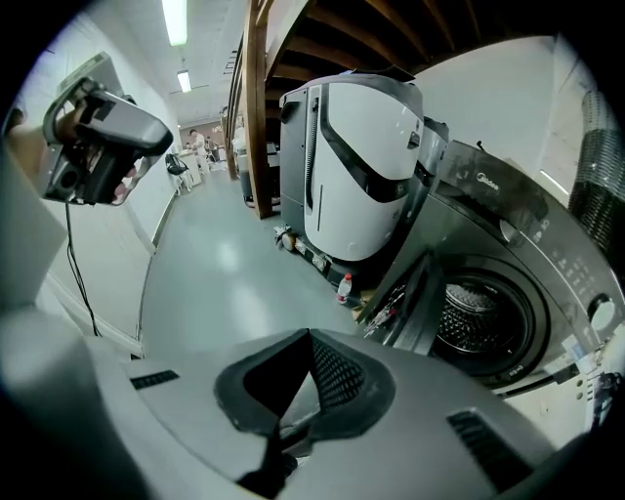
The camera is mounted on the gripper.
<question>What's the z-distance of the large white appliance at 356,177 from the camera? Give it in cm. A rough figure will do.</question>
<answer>approximately 51 centimeters</answer>
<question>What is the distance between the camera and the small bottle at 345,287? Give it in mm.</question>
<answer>approximately 763 millimeters</answer>
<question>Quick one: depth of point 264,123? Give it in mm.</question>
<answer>approximately 953 millimeters</answer>
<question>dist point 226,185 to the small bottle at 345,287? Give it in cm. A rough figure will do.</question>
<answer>approximately 285 centimeters</answer>
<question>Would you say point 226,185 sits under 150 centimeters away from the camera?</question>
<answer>no</answer>
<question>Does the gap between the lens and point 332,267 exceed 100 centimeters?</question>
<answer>no</answer>
